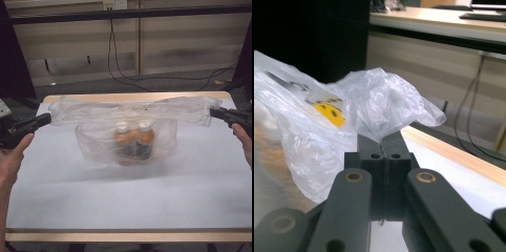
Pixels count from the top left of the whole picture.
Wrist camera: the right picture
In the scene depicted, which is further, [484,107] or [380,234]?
[484,107]

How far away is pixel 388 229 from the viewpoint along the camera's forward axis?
325 mm

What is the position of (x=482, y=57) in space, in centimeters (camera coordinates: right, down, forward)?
(58.3, -39.6, 137.7)

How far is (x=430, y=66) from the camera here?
1586 millimetres

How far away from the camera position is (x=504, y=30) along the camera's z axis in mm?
1243

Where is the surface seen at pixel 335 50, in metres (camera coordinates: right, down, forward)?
(-0.287, -0.487, 1.436)

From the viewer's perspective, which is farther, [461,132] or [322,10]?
[461,132]

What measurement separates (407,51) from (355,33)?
0.413 metres

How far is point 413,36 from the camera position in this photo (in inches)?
45.70

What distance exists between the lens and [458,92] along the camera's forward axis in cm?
155.9

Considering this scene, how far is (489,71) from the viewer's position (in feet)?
4.574

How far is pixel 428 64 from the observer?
5.221 feet

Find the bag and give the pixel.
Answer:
(291,130)

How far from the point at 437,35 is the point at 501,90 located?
1.950ft

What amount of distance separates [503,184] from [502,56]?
3.668 feet

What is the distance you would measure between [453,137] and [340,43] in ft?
3.355

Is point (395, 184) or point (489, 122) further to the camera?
point (489, 122)

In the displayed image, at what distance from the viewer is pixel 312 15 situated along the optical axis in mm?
1319
